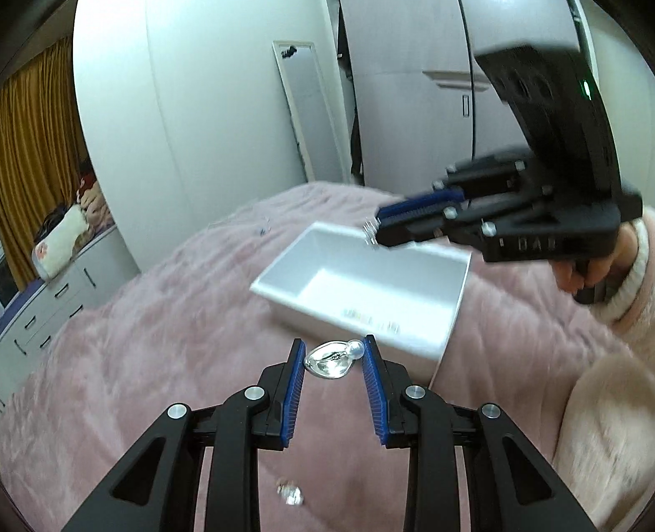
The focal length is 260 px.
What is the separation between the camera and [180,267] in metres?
0.610

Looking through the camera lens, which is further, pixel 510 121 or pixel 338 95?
pixel 338 95

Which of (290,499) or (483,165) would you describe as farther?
(290,499)

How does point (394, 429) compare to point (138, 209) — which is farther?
point (138, 209)

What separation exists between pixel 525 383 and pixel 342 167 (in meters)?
1.948

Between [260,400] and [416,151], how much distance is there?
1.870 meters

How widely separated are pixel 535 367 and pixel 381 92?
1858 millimetres

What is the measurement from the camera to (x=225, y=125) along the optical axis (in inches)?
45.87

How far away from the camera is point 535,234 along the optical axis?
8.5 centimetres

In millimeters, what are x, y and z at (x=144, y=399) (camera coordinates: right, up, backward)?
(-297, -209, -290)

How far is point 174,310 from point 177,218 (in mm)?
837

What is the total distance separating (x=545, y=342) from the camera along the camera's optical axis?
0.956 ft

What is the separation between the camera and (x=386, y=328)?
39.3cm

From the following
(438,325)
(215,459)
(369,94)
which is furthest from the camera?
(369,94)

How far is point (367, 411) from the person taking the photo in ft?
0.938

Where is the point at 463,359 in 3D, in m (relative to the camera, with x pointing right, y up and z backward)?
(0.198, -0.133, -0.316)

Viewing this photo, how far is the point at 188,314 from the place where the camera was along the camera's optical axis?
18.35 inches

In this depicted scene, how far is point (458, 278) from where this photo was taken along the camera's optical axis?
362 mm

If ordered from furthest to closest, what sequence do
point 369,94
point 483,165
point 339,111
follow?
point 339,111 > point 369,94 > point 483,165

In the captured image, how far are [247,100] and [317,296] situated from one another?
133.2cm

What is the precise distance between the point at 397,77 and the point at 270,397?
6.257ft

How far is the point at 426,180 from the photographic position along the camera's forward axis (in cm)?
168.3

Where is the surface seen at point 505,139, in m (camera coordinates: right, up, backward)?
(1.065, 0.786, -1.132)
